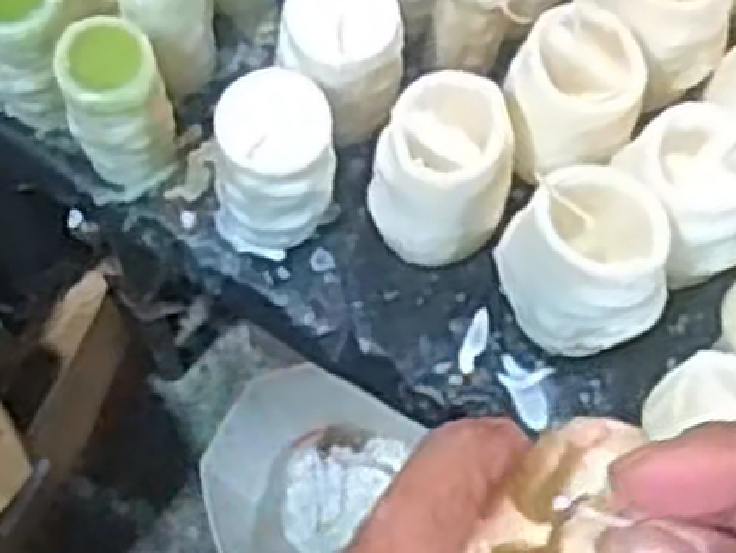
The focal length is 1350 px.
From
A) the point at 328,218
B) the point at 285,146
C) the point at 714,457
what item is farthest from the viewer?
the point at 328,218

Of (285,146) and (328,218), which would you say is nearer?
(285,146)

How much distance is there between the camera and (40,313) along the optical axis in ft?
3.806

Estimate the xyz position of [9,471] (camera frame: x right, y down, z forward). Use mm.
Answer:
(-258, 140, 983)

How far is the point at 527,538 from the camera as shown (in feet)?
0.967

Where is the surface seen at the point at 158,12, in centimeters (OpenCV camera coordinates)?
(-10.9, -13.8, 70.1)

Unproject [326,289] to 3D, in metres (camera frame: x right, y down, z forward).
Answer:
(-0.023, 0.007, 0.745)

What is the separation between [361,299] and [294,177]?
4.17 inches

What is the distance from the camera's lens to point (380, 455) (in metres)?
1.360

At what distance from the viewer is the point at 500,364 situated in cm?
73.1

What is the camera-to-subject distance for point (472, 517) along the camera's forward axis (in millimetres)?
286

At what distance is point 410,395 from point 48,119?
0.257m

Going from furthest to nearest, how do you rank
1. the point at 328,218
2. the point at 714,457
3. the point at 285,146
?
the point at 328,218 > the point at 285,146 > the point at 714,457

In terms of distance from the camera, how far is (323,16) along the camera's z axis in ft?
2.206

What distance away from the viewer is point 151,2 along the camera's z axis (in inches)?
27.40

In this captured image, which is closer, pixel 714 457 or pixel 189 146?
pixel 714 457

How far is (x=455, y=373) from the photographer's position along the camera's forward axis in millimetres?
731

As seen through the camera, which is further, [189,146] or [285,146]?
[189,146]

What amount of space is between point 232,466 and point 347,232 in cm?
52.1

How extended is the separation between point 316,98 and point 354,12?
0.051 meters

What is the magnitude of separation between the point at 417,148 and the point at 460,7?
9.4 cm

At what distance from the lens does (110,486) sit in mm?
1410

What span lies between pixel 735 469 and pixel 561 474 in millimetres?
61
